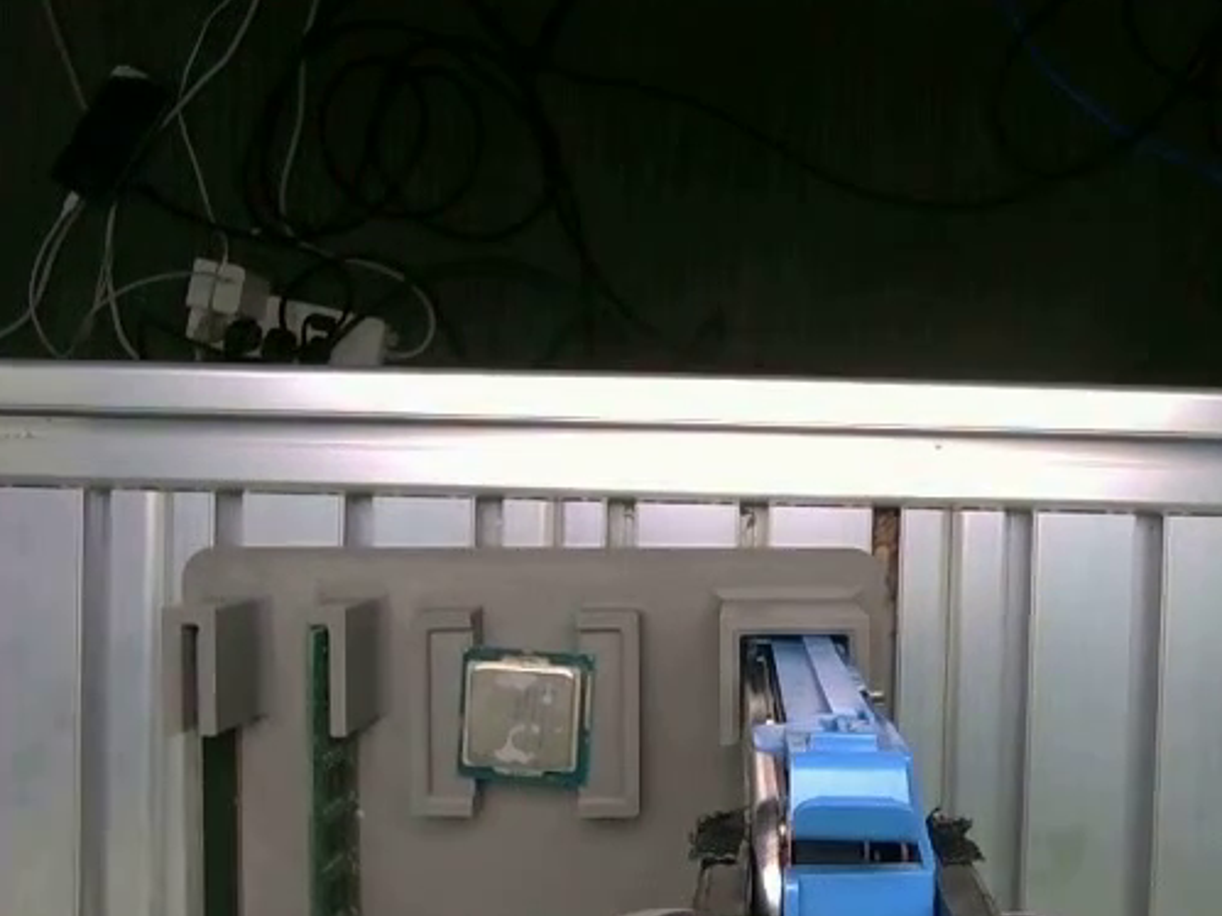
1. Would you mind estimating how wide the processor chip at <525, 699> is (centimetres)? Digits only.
3.5
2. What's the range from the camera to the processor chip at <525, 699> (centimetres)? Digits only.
27.1
